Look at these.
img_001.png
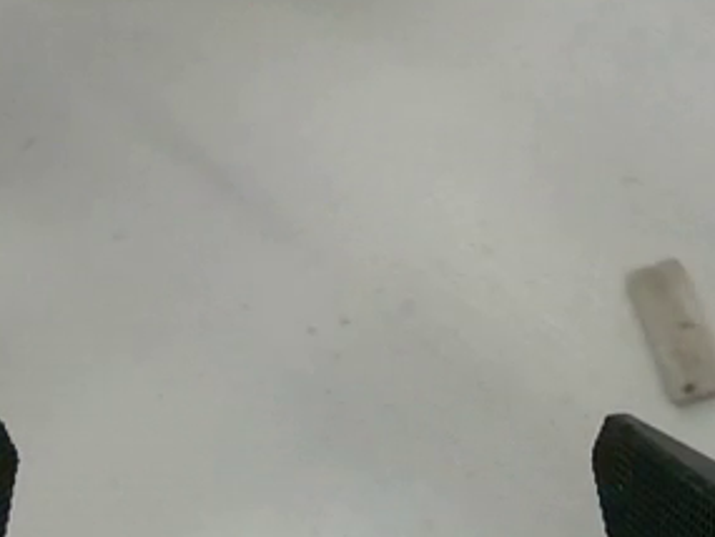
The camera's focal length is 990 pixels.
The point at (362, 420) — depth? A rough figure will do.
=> roughly 16 inches
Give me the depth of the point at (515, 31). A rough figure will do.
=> roughly 18 inches
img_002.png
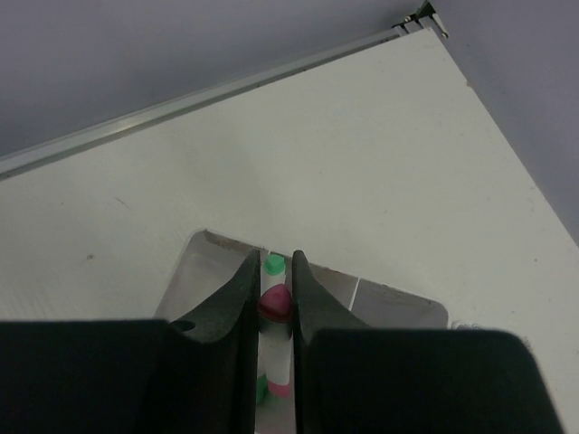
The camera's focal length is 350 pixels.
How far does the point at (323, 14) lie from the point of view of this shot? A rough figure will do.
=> roughly 15 inches
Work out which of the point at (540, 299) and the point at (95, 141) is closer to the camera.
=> the point at (95, 141)
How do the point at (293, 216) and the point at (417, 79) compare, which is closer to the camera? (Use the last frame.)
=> the point at (293, 216)
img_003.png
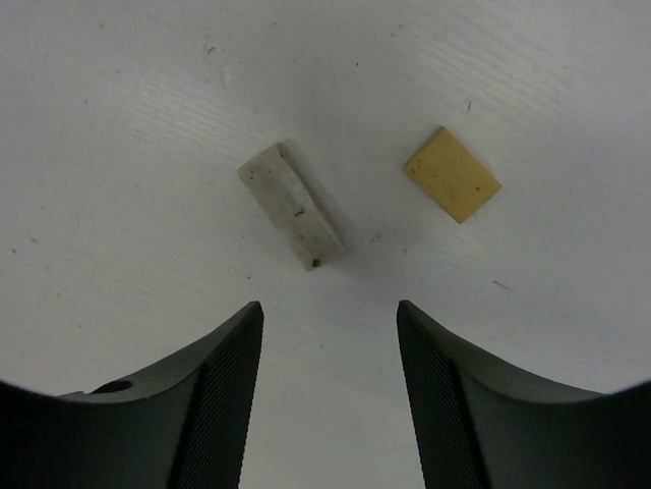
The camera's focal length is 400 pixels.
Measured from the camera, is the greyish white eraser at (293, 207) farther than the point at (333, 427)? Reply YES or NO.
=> NO
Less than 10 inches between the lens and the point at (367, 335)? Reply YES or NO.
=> YES
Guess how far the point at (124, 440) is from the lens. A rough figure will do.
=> roughly 2 inches
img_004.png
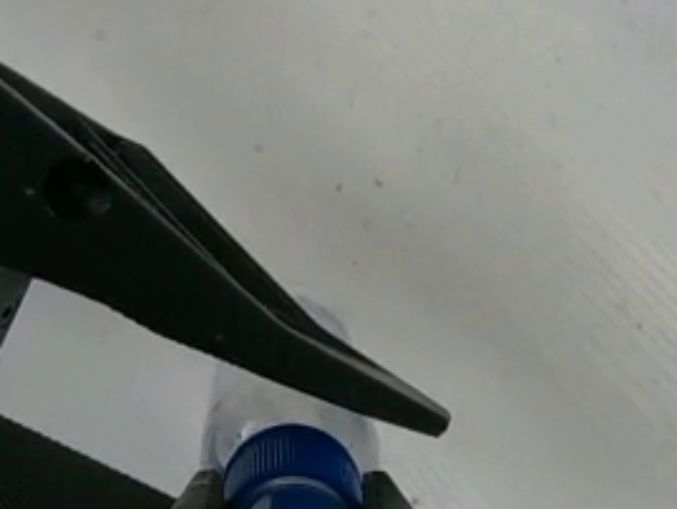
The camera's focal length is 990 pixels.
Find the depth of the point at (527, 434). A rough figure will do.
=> roughly 14 inches
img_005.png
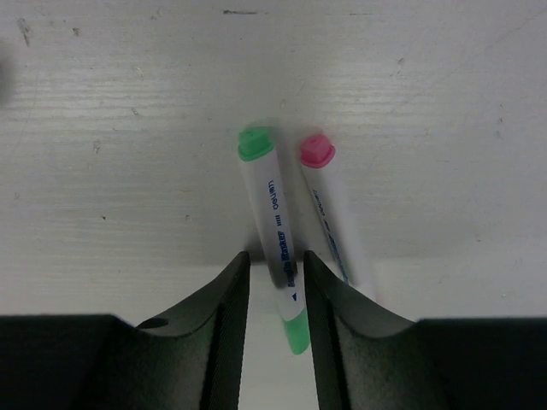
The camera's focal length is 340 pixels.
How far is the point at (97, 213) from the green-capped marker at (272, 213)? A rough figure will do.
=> roughly 3 inches
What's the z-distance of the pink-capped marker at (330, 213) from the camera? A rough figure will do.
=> roughly 5 inches
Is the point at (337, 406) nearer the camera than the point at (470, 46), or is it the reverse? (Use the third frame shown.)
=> the point at (470, 46)
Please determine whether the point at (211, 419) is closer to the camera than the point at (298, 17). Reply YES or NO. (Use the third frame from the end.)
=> YES
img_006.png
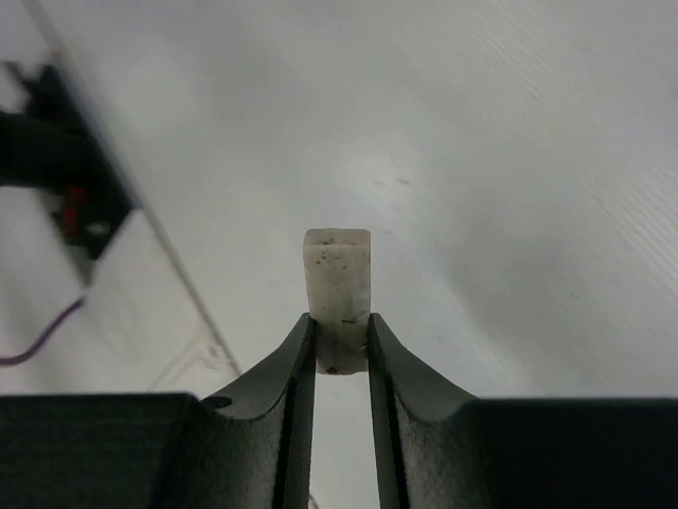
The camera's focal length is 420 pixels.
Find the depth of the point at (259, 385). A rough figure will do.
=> roughly 3 inches
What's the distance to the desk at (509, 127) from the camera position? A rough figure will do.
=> roughly 8 inches
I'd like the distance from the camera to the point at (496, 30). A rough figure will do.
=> roughly 8 inches
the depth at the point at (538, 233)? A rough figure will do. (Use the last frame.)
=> roughly 8 inches
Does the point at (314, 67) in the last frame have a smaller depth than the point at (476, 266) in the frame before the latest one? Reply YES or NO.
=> NO
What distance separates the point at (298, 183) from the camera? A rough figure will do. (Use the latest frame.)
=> roughly 11 inches
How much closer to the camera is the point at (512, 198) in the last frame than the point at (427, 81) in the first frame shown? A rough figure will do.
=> 10 inches
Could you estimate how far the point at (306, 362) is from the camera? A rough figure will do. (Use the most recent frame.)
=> roughly 4 inches
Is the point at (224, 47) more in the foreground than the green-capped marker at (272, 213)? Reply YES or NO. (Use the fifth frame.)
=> YES
